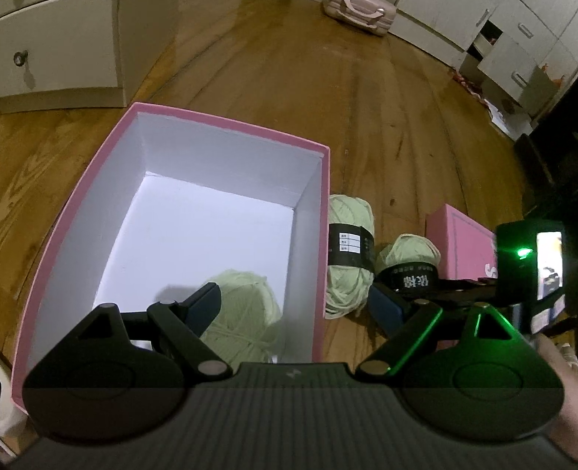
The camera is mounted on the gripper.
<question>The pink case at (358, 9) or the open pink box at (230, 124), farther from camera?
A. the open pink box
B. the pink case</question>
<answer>B.</answer>
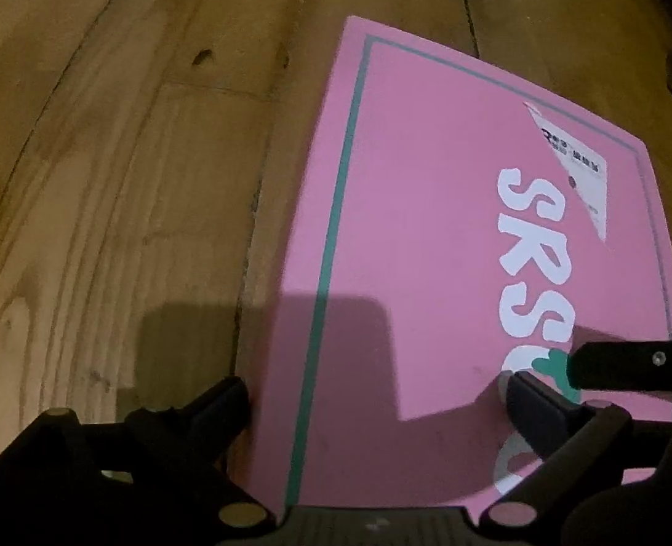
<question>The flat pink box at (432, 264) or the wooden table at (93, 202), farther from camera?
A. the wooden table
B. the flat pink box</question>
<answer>A.</answer>
